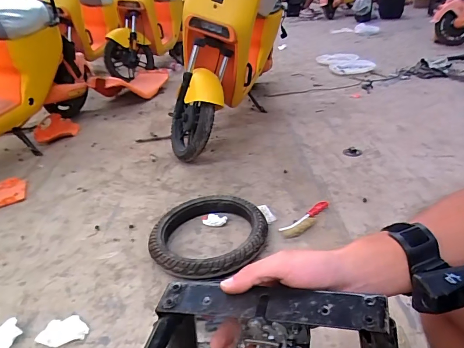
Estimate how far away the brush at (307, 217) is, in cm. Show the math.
Edges: (282, 235), (329, 203)
Real size across the view ≈ 19.0 cm
Size in pixels = √((329 - 282)² + (235 - 203)²) = 57 px
Focal length ≈ 350 px
Depth = focal length × real size / size in pixels = 350 × 19.0 / 57 = 116.7 cm
